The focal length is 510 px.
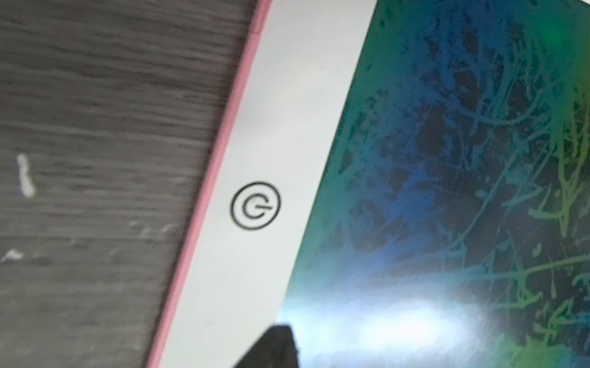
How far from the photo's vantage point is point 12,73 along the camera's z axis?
132 millimetres

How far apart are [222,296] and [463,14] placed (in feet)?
0.335

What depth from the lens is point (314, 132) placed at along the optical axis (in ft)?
0.488

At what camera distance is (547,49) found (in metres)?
0.156

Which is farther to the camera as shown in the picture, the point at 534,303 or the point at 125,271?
the point at 534,303

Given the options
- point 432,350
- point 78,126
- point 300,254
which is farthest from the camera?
point 432,350

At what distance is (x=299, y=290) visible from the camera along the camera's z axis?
0.163 meters

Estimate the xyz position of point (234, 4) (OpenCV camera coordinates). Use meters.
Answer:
(-0.015, -0.043, 0.135)

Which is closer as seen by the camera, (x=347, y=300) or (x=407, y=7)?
(x=407, y=7)

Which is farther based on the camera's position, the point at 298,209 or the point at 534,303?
the point at 534,303

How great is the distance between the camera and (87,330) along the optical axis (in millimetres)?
155

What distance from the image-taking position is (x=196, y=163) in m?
0.146

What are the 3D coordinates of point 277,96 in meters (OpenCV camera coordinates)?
(-0.004, -0.022, 0.144)

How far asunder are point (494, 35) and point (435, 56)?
0.022 m

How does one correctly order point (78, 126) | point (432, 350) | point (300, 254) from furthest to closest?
point (432, 350) → point (300, 254) → point (78, 126)

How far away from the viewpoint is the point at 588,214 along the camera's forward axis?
7.17 inches

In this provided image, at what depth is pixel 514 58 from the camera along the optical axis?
15.5 centimetres

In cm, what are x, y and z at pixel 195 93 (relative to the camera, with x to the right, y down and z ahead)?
(-2.4, -2.3, 14.1)

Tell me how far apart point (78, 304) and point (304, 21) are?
0.279ft

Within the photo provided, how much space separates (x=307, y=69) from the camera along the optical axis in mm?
143

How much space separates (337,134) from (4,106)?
0.248ft

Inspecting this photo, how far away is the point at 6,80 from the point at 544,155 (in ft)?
0.505
